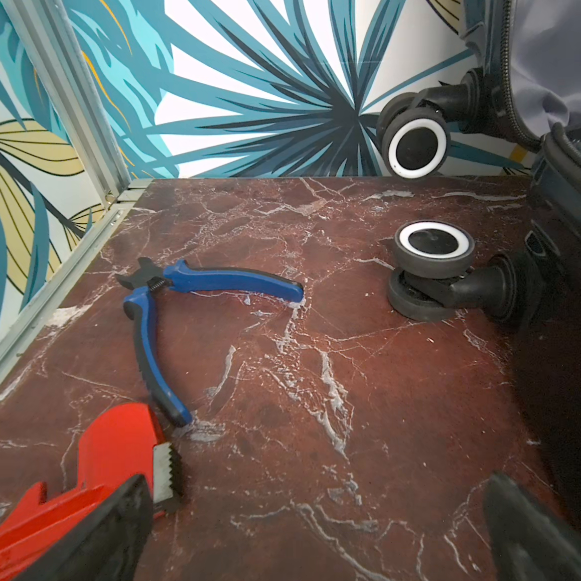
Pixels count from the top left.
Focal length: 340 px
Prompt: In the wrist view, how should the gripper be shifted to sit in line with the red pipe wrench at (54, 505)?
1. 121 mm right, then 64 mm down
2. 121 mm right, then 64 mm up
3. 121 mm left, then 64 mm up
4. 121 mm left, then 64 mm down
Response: 4

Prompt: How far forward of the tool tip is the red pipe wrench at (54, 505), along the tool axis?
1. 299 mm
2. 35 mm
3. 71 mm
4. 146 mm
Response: 2

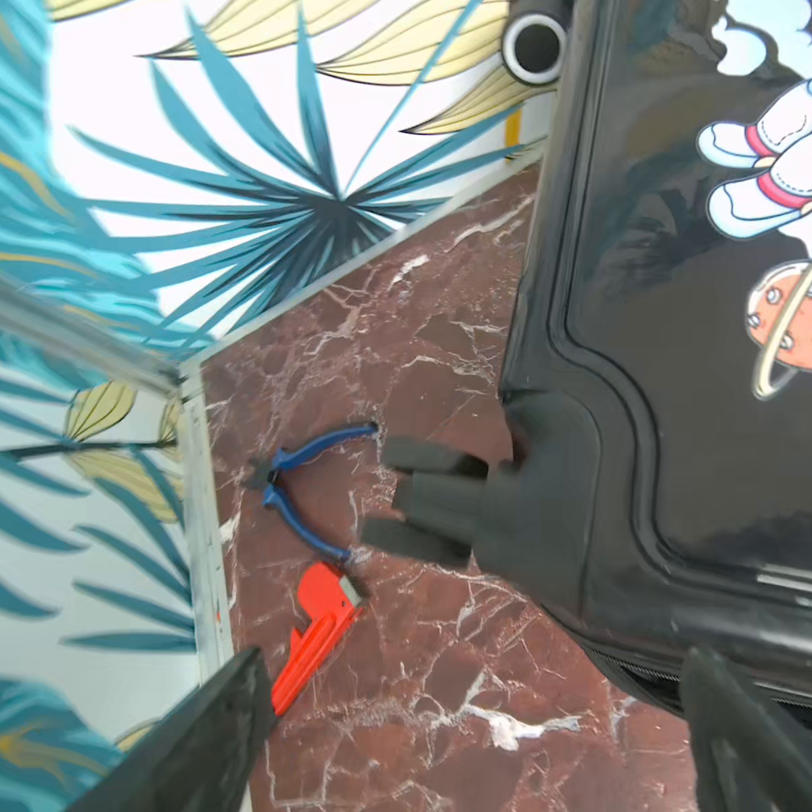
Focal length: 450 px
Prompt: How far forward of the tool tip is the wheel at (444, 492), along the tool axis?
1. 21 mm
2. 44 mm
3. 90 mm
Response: 3

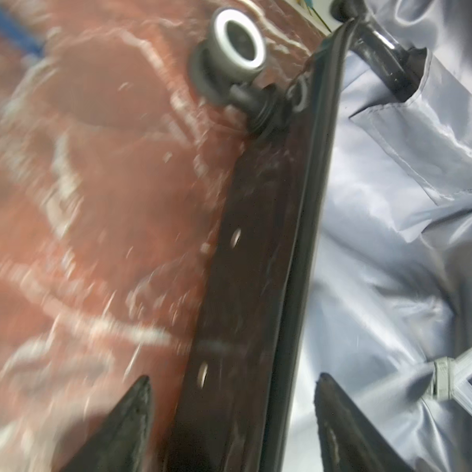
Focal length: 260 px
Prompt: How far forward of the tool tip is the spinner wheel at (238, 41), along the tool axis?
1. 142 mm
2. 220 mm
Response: 2

